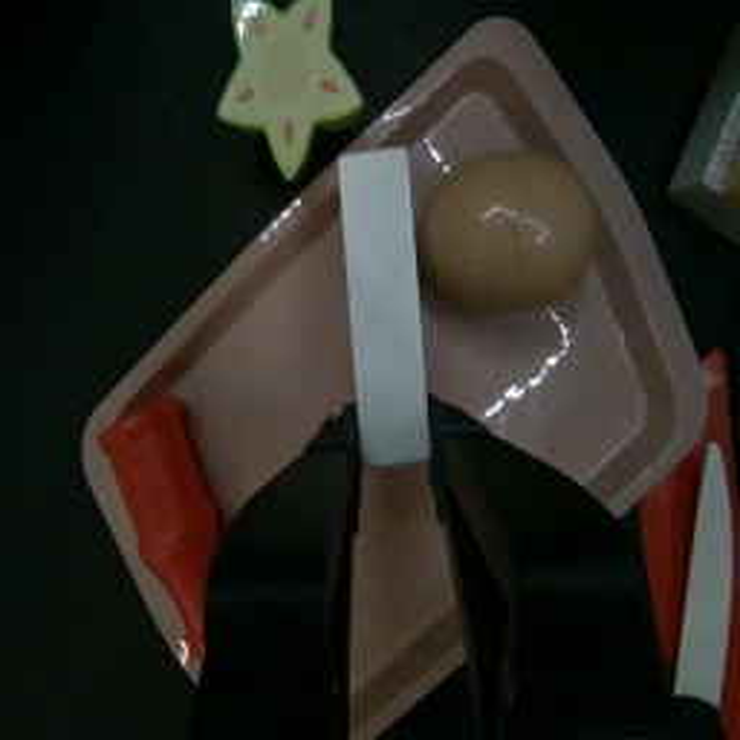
(1) please estimate depth for the pink plate at (x=550, y=406)
Use a full sentence.
Solution: The distance from the camera to the pink plate at (x=550, y=406) is 17.0 centimeters.
(2) Need depth of the point at (x=406, y=620) from the camera. Use a full sentence.
Solution: The distance between the lens and the point at (x=406, y=620) is 18.4 centimeters.
(3) How far into the scene is the point at (x=148, y=270), counting from the camera? Use a full sentence.
Solution: The depth at the point at (x=148, y=270) is 17.2 centimeters.
